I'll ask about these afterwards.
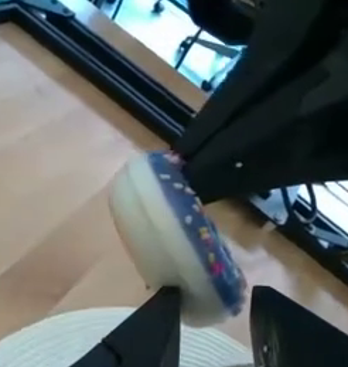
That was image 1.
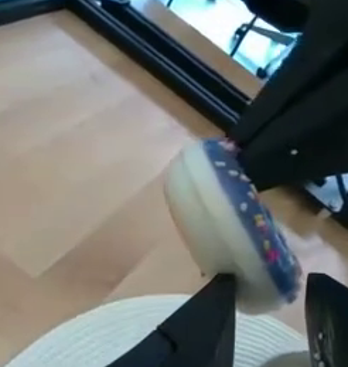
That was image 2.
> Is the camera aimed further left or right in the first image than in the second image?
right
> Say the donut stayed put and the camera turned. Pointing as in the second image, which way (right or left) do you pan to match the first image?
right
